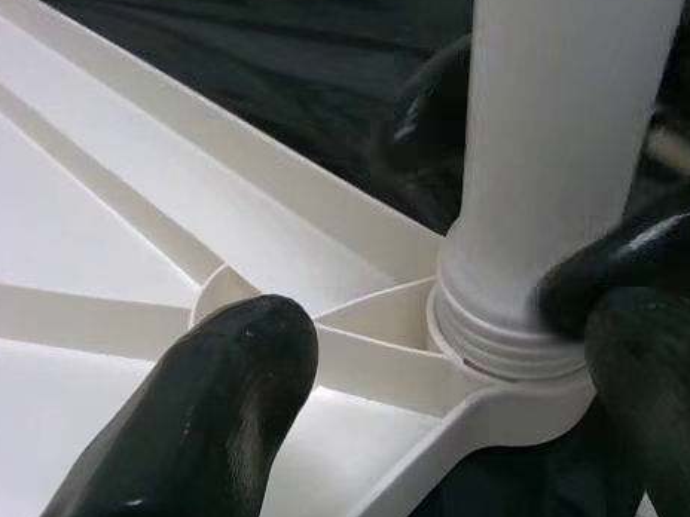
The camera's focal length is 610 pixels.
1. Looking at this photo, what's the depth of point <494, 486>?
It's about 153 millimeters away.
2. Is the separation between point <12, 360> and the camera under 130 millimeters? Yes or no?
No
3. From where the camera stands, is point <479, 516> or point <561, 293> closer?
Point <561, 293>, it seems.
